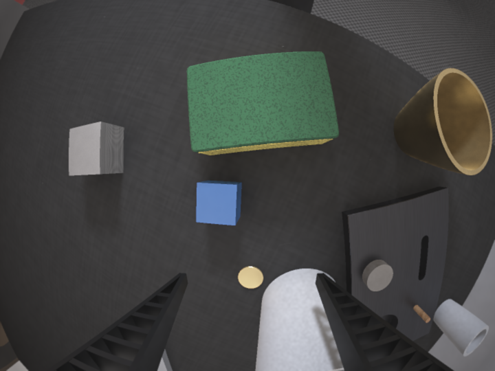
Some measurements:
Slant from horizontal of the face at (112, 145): 90 deg
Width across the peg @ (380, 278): 1.0 inches
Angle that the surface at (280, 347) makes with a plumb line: 0 deg
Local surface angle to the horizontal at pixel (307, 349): 90 deg
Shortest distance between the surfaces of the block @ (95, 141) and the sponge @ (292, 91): 3.1 inches
